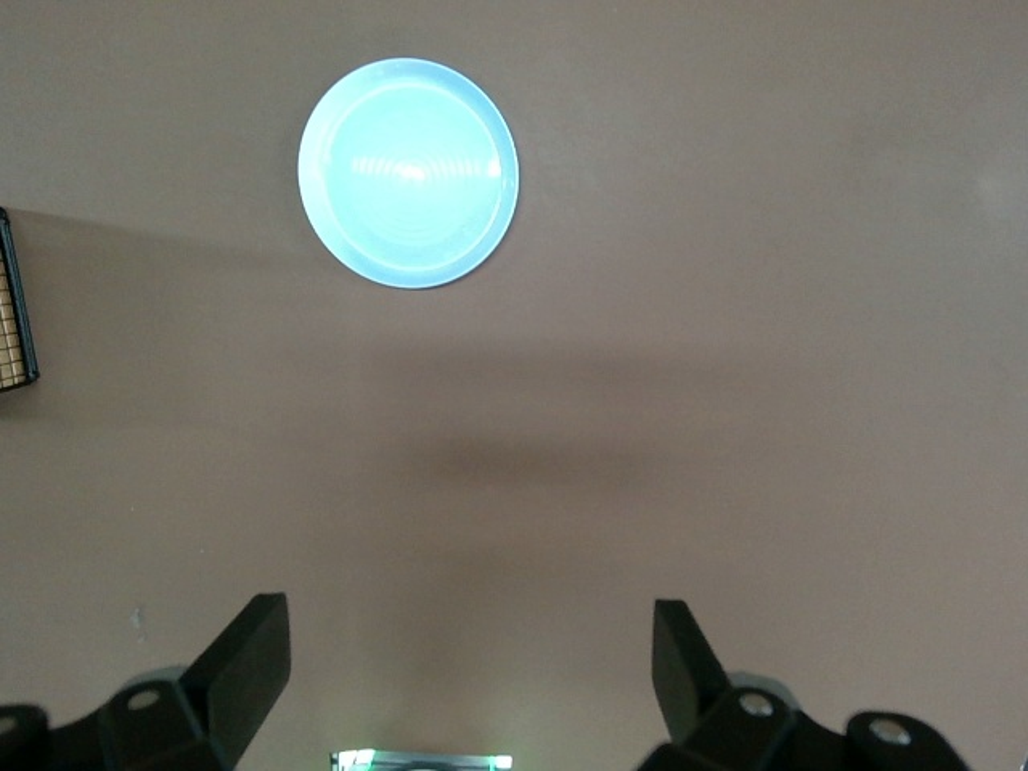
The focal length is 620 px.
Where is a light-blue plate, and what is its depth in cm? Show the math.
Position in the image: (408, 159)
Endpoints: (408, 58), (408, 288)
Size in pixels = 288 - 58 = 230 px
Actual size: about 18.8 cm
Distance from the camera = focal length * actual size / size in pixels = 620 * 18.8 / 230 = 50.7 cm
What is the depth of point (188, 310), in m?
0.562
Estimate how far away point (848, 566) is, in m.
0.632
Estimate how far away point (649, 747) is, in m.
0.682
